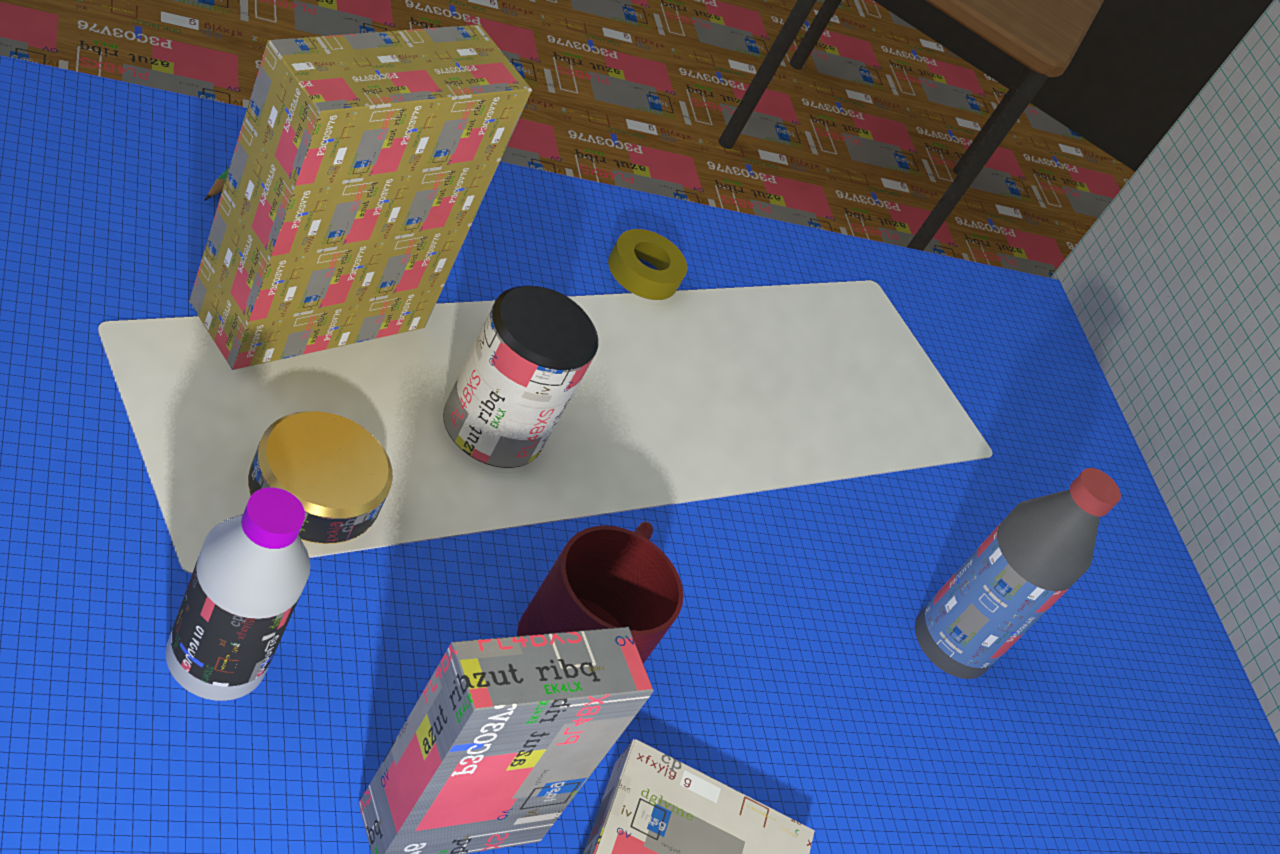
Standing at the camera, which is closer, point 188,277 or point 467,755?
point 467,755

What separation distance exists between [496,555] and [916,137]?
228.2 centimetres

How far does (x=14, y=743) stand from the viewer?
840 millimetres

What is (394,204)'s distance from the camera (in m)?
1.02

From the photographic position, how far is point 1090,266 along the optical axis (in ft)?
5.01

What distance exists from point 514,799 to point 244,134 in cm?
43.2

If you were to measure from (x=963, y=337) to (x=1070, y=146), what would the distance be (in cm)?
210.8

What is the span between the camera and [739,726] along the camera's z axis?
3.421 feet

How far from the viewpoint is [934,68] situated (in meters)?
3.37

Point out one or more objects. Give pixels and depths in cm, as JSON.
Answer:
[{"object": "box", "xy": [503, 741], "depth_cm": 80.4}, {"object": "mug", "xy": [608, 588], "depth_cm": 104.3}]

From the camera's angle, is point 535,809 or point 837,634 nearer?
point 535,809

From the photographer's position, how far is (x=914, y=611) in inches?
46.41

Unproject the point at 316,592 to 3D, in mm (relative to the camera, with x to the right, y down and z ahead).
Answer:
(-196, 100, 978)

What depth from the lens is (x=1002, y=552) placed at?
108.5 centimetres

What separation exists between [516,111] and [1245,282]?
668 millimetres

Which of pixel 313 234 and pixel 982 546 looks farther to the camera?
pixel 982 546

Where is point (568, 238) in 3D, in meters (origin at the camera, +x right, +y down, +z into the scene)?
(-0.058, -0.152, 1.300)

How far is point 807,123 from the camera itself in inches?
118.84
